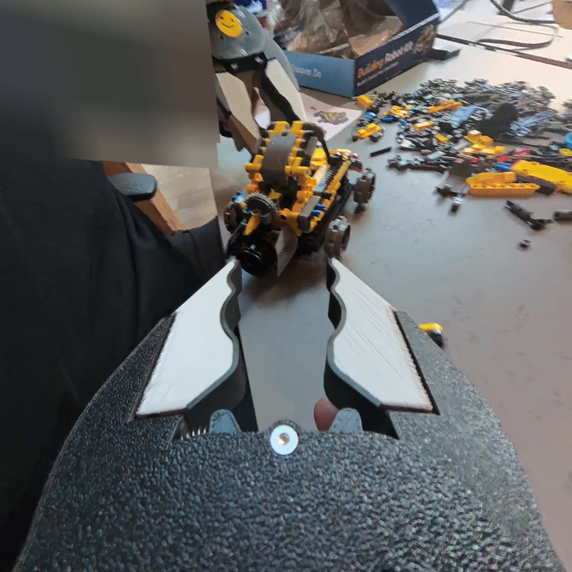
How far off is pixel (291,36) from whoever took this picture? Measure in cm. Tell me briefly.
Somewhere near 51.9 cm.

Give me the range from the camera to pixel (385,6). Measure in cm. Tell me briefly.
Pixel (385,6) sits about 42.3 cm away.

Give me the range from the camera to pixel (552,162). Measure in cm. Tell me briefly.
Somewhere near 24.9 cm.

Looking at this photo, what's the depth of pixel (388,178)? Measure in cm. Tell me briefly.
Pixel (388,178) sits about 29.2 cm away.

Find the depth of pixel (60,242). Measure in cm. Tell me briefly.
19.8 cm.

